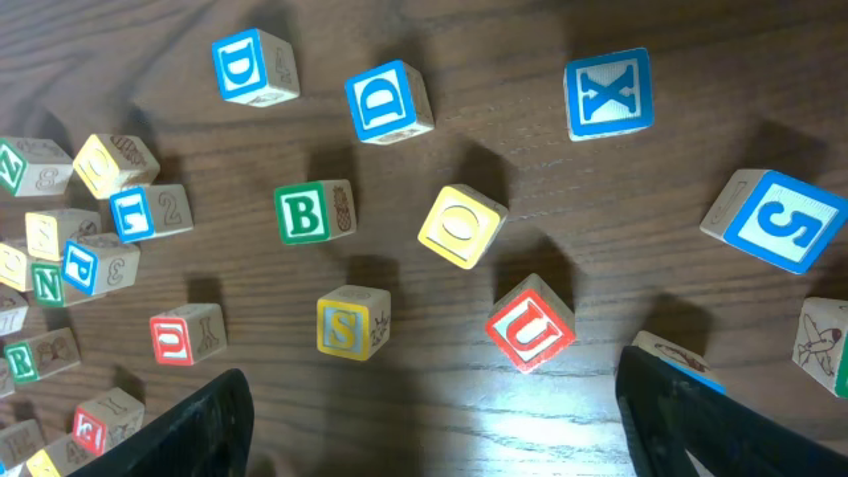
- Gripper yanks the yellow block at (342, 317) sideways, camera view: which way does it go, left or right?
[1] left [2] right
- 2
- If the robot exchanged the positions of the yellow block at (342, 317) and the red-faced block at (531, 331), would the yellow block at (342, 317) appear on the right or left of the red-faced block at (531, 331)?
[1] right [2] left
- 1
